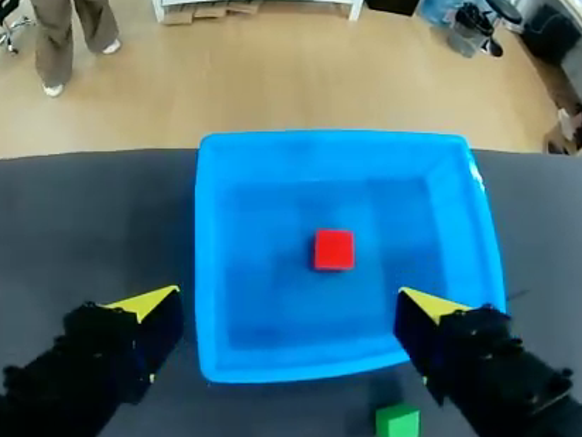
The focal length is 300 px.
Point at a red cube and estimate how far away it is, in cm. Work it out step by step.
Location: (335, 253)
Opposite edges: (334, 231), (334, 269)
Apparent span = 269 - 231 = 38 px
Actual span ≈ 2.9 cm
Depth = focal length × actual span / apparent span = 300 × 2.9 / 38 = 22.9 cm
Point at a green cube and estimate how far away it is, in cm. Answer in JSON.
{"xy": [397, 420], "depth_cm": 17.1}
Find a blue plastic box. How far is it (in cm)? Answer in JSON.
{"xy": [278, 318], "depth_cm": 22.5}
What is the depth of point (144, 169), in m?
0.273
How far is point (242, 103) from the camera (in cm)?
118.5
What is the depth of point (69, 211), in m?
0.246
